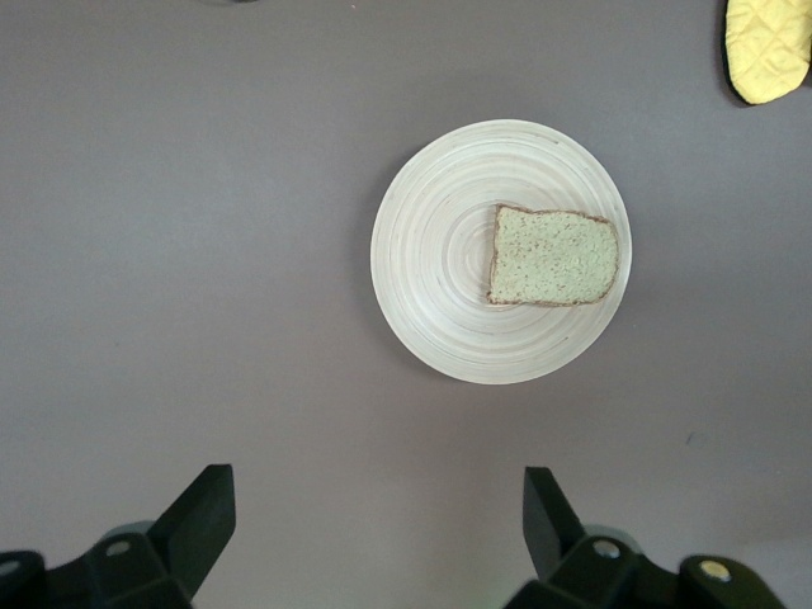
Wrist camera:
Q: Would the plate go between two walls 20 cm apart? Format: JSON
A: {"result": false}
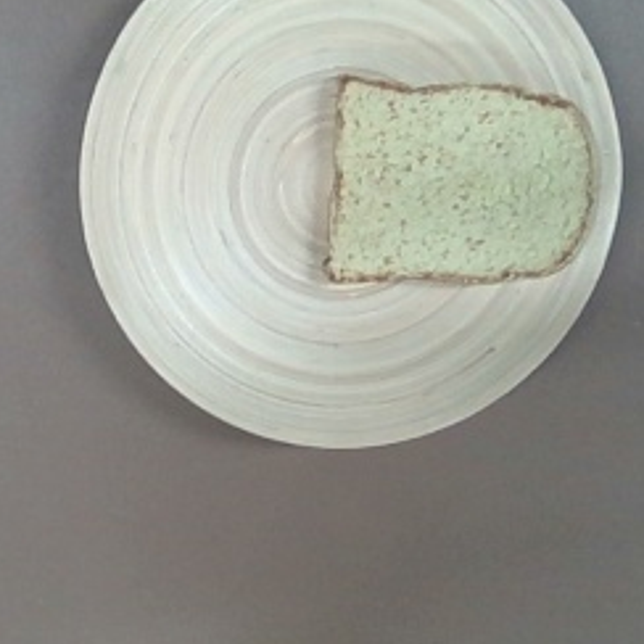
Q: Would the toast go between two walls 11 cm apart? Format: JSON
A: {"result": false}
